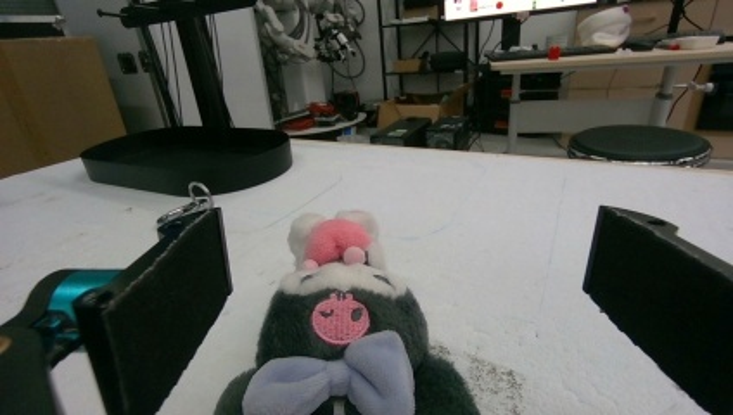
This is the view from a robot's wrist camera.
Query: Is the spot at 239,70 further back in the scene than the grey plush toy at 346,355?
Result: Yes.
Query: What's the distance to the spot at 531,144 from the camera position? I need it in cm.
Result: 246.1 centimeters.
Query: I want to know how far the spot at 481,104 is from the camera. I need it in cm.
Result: 265.4 centimeters.
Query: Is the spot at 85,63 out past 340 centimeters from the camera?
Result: No.
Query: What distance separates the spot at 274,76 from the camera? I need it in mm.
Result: 2908 millimeters.
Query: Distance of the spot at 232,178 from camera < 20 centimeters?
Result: No.
